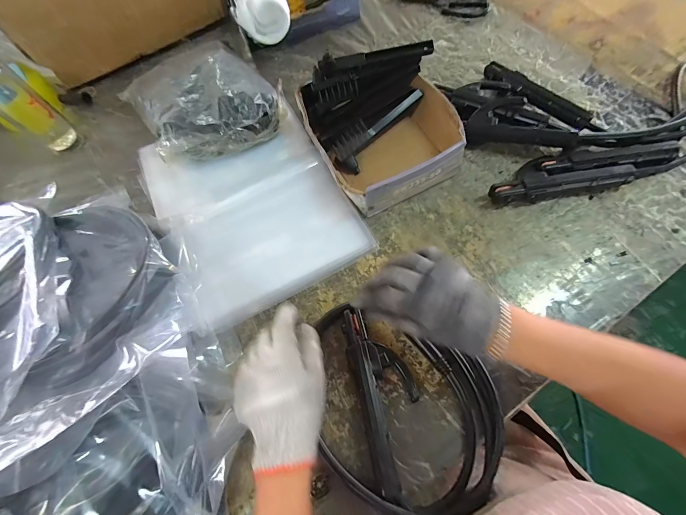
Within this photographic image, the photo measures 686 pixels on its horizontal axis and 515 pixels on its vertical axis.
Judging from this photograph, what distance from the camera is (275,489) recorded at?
0.275 metres

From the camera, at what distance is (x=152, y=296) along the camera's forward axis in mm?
397

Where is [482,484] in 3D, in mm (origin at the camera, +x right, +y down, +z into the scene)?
(149, 242, 337)

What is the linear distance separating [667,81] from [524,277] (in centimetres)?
48.8

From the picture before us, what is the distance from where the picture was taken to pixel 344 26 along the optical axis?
0.678 meters

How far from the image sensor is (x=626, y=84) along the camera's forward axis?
570 millimetres

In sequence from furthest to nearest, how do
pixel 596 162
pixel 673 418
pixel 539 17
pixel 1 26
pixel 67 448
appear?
pixel 539 17 → pixel 1 26 → pixel 596 162 → pixel 67 448 → pixel 673 418

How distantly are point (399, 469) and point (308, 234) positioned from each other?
32.7cm

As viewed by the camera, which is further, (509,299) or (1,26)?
(1,26)

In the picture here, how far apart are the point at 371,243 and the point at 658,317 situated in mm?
1377

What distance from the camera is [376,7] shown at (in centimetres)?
69.1

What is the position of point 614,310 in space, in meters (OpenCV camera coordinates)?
(0.346, 0.067, 0.404)

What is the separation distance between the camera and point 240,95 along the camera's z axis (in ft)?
1.647

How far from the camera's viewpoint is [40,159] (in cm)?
59.3

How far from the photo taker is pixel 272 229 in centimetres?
49.4

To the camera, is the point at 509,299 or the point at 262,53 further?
the point at 262,53

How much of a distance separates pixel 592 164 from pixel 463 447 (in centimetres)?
43.3

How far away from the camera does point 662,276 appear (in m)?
0.417

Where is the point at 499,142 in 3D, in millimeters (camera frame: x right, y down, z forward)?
(256, -187, 518)

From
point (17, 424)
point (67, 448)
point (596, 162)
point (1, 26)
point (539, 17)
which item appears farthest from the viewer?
point (539, 17)

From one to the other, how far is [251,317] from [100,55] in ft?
2.105

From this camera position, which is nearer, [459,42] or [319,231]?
[319,231]

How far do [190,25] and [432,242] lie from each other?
27.50 inches
